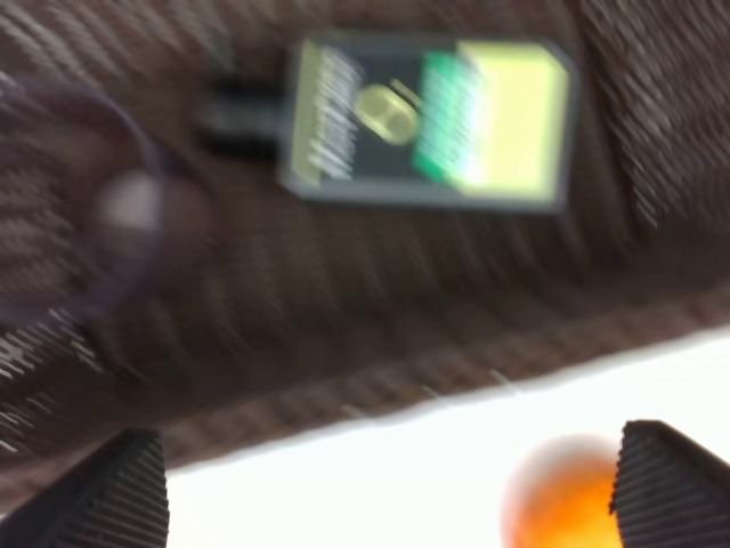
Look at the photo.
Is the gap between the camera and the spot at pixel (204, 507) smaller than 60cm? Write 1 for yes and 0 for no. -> 1
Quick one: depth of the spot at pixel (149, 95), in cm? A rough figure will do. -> Approximately 30cm.
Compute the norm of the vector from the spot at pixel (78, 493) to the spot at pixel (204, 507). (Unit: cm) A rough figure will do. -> Approximately 24cm.
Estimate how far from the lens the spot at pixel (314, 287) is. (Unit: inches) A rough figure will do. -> Approximately 12in.
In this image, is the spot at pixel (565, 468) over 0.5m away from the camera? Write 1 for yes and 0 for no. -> 0
